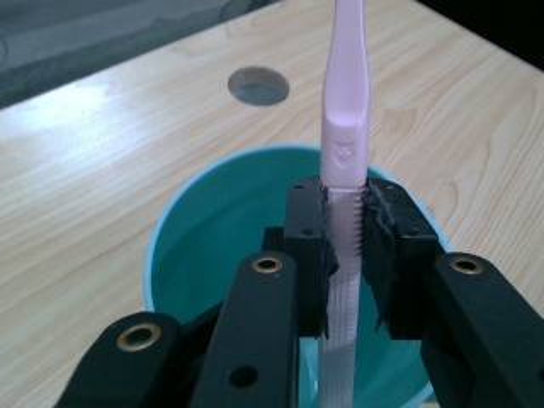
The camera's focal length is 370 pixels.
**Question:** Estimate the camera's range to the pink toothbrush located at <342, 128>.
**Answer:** approx. 8.7 centimeters

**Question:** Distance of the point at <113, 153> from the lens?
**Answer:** approx. 24.8 centimeters

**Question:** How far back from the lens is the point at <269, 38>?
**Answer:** approx. 34.2 centimeters

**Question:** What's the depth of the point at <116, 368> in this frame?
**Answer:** approx. 5.6 centimeters

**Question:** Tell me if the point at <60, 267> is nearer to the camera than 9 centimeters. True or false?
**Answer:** false

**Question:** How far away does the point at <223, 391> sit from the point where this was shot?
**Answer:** approx. 4.8 centimeters

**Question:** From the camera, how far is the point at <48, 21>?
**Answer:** approx. 140.6 centimeters

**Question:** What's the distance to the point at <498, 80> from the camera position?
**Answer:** approx. 34.2 centimeters

